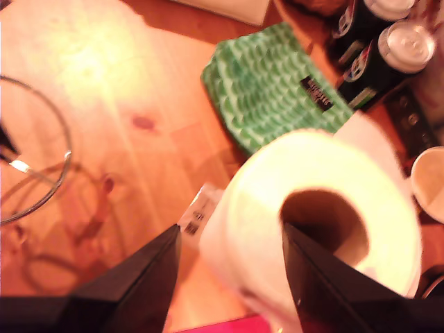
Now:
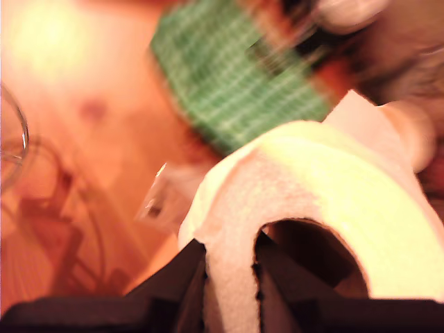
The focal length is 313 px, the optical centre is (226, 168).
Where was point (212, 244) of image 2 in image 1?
moved
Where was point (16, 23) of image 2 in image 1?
[84, 38]
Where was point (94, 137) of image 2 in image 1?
[141, 149]
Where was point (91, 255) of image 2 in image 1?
hidden
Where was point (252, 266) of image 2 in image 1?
moved
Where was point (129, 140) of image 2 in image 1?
[174, 156]
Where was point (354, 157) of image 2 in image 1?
moved
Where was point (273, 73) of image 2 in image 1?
[321, 108]
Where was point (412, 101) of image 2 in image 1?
out of view
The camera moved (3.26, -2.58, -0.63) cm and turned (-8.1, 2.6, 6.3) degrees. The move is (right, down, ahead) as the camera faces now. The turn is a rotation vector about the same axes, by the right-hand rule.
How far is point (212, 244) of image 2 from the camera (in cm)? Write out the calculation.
Match in image 1: it moved, so can't triangulate
Estimated depth ~ 10.7 cm
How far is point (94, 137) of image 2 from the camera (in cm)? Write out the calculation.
Match in image 1: (141, 149)
Lens distortion: small
With the camera's turn undone = (141, 149) rotated by (8.1, -2.6, -6.3) degrees = (120, 114)
Parallax in x = 120 - 94 = 26 px
Pixels from centre = 120 - 226 = -106 px
Depth = (focal length * move right - pixels from centre * move ahead) / parallax = (313 * 3.26 - (-106) * (-0.63)) / 26 = (1020.38 - 66.78) / 26 = 953.6 / 26 = 36.7 cm
